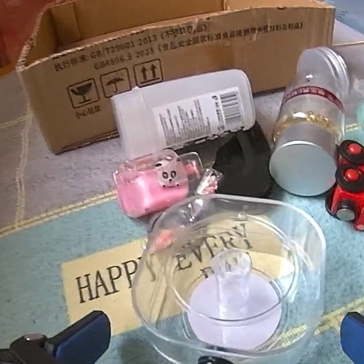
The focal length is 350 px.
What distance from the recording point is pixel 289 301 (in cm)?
15.9

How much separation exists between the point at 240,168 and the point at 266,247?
0.184ft

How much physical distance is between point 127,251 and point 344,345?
0.409ft

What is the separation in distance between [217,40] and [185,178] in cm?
11.8

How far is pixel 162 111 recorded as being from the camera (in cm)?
20.6

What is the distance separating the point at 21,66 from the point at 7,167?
0.088 m

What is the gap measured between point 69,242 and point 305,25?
242mm

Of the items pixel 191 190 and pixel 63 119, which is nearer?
pixel 191 190

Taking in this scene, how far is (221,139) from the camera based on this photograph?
0.243m

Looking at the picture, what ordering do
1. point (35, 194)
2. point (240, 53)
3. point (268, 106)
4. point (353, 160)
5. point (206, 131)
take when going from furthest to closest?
1. point (268, 106)
2. point (240, 53)
3. point (35, 194)
4. point (206, 131)
5. point (353, 160)

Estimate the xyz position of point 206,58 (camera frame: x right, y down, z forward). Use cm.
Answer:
(1.7, -9.5, 25.8)

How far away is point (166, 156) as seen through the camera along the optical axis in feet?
0.680

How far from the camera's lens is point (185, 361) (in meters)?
0.137

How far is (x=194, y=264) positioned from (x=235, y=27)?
0.176 metres

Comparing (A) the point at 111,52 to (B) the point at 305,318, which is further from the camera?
(A) the point at 111,52

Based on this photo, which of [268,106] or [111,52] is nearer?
[111,52]

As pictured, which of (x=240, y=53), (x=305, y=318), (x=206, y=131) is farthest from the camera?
(x=240, y=53)

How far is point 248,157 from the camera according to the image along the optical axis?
225 mm

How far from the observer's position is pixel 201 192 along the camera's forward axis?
0.645 feet

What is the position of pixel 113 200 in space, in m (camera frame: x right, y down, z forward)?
(-0.044, 0.011, 0.227)

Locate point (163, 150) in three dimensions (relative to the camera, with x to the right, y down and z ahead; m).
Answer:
(-0.011, -0.019, 0.211)

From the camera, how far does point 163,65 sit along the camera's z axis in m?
0.251

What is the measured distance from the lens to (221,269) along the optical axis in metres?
0.154
